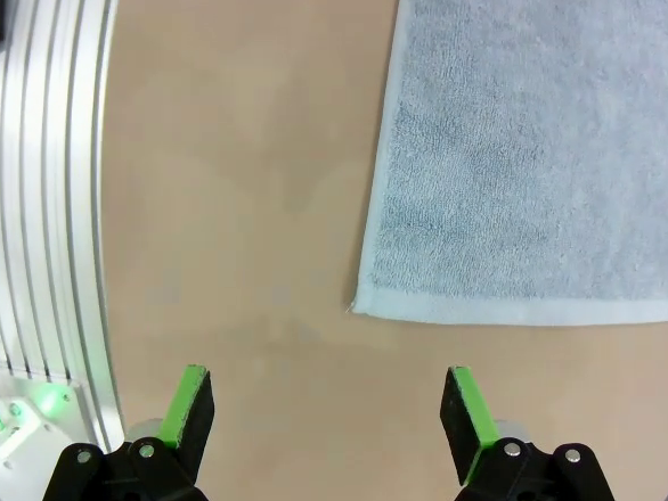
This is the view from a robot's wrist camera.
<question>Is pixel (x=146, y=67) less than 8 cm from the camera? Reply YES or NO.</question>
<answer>NO</answer>
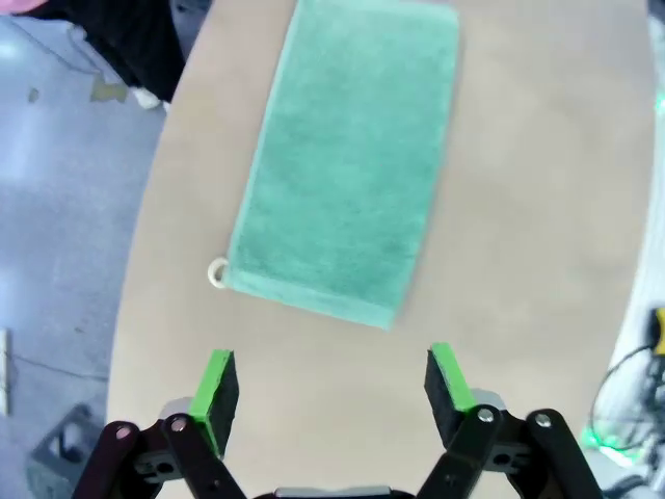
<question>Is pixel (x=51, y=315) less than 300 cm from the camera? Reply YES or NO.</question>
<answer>YES</answer>
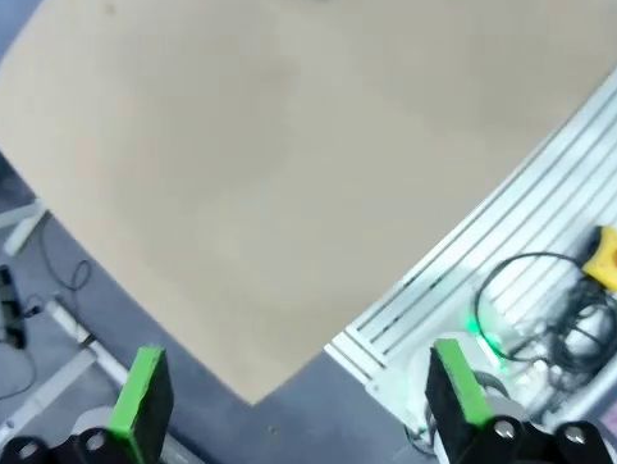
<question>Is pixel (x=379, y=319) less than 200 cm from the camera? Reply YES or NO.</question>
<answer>YES</answer>
